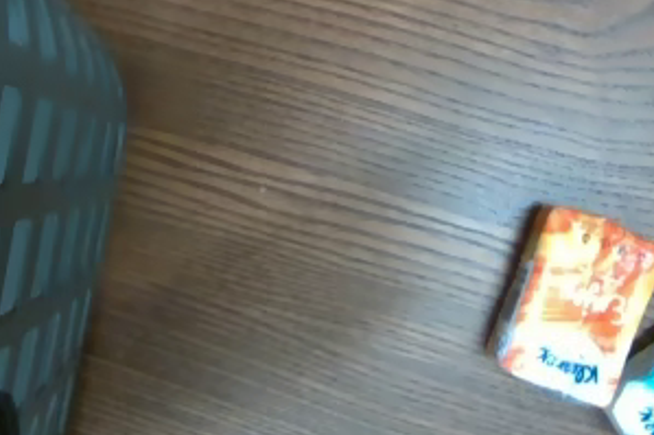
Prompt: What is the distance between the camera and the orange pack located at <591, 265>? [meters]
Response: 0.305 meters

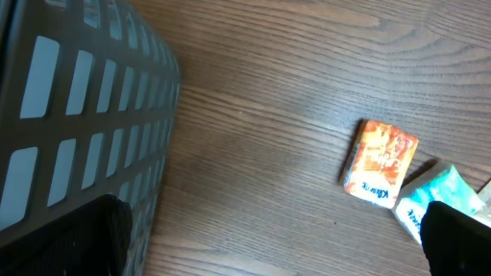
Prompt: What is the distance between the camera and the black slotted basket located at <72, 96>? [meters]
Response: 0.123 meters

